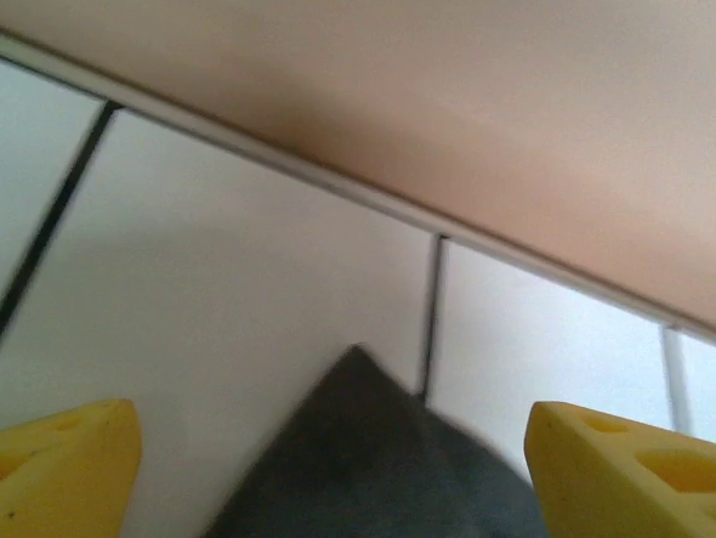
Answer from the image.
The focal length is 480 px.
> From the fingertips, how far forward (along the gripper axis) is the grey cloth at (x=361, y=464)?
approximately 0.3 inches
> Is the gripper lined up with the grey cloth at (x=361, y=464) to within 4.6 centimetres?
yes
